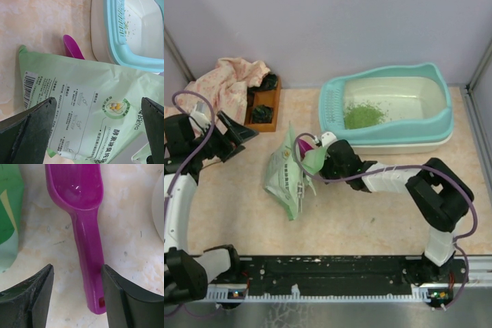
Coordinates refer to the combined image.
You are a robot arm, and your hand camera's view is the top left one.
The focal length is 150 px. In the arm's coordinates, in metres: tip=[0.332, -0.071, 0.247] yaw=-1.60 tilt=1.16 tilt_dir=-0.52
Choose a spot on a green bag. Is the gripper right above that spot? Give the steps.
Green bag: at (94, 99)
Spot straight below the gripper: (29, 97)
Offset right in the image ~ 0.073 m
Offset up in the image ~ -0.003 m
Image right, in the arm's axes = (cos(yaw), sin(yaw)) = (cos(-1.60), sin(-1.60)) = (-0.029, -1.000)
Image up, in the arm's axes = (-sin(yaw), cos(yaw)) = (1.000, -0.029)
Move = offset right * image right + offset up * image up = 0.073 * (-0.029, -1.000) + (-0.003) * (1.000, -0.029) = (-0.005, -0.073) m
Target = tip + move = (0.332, -0.071) + (-0.005, -0.073) = (0.327, -0.144) m
Distance to move = sqrt((-0.005)**2 + (-0.073)**2) = 0.073 m
Lined up (within 0.02 m)? 0.073 >= 0.02, so no
